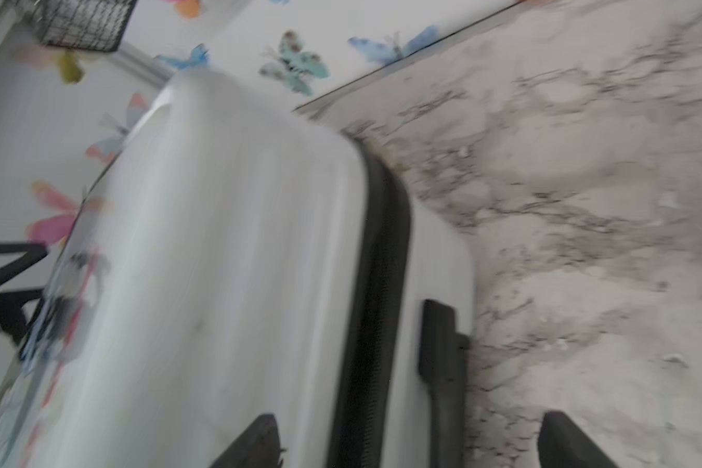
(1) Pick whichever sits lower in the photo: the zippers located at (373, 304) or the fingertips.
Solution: The fingertips.
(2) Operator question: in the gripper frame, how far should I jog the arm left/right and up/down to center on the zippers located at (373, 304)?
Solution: 16 millimeters left and 29 millimeters down.
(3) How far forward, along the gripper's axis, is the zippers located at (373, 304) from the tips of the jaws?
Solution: 94 millimeters.
